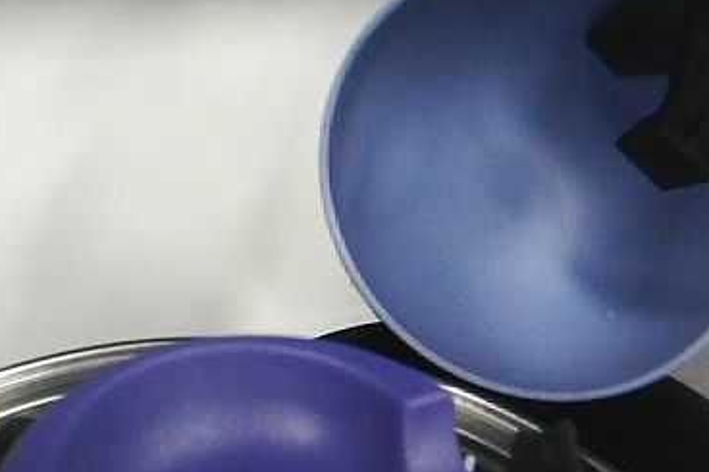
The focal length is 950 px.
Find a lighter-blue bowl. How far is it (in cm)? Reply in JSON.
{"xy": [517, 183], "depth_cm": 35.3}
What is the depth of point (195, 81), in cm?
49.6
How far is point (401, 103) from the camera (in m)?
0.343
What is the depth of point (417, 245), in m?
0.342
